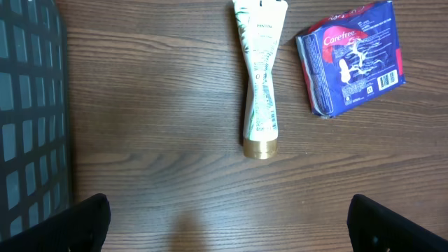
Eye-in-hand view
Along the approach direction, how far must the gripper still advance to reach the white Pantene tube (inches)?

Roughly 9.6 inches

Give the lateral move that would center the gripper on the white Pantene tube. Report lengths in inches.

Right by 1.8 inches

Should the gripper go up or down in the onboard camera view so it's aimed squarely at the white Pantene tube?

Up

